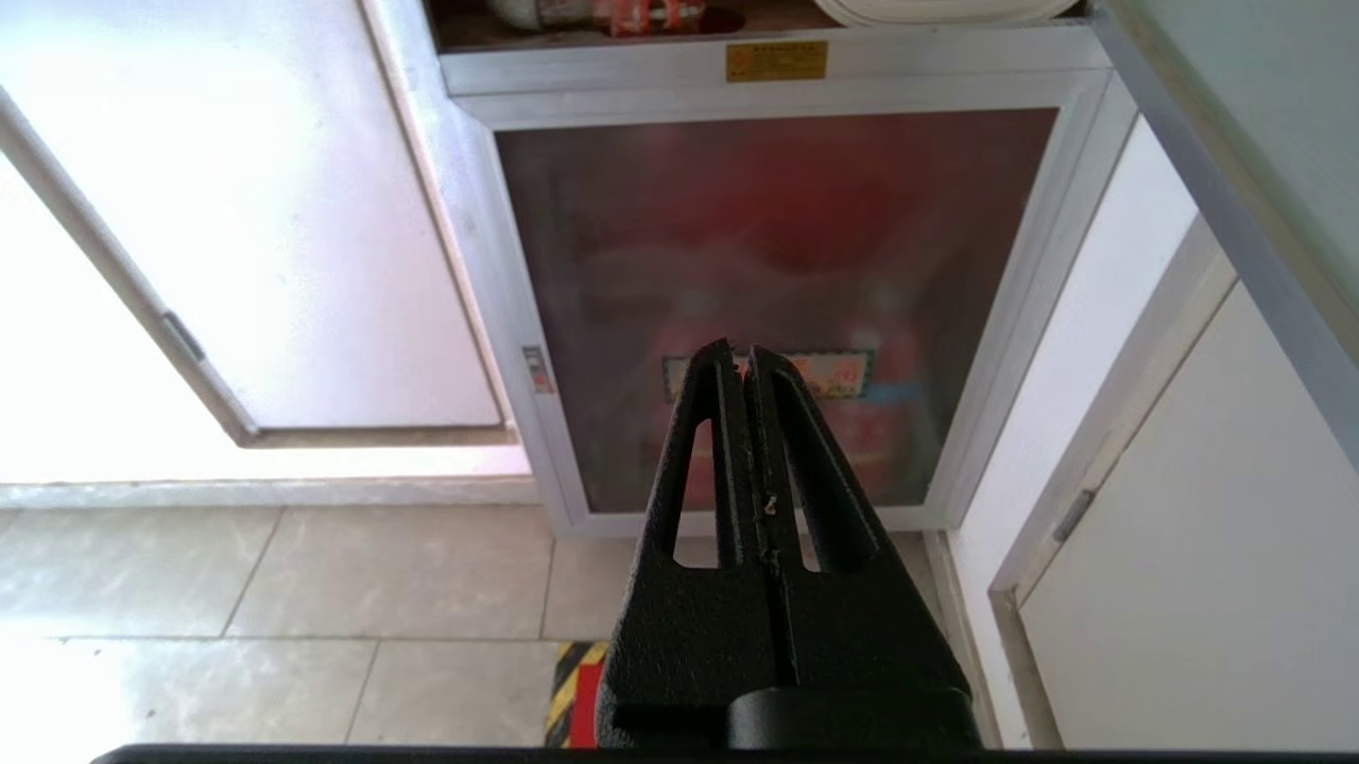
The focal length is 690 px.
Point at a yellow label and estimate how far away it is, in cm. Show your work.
Pixel: (761, 62)
Edge pixels: (726, 63), (826, 59)
Apparent span = sqrt((826 - 726)^2 + (63 - 59)^2) = 100 px
Actual span: about 9.2 cm
Distance = focal length * actual span / apparent span = 690 * 9.2 / 100 = 63.5 cm
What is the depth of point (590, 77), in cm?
65.5
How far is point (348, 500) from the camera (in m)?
1.45
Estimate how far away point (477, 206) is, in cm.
75.2
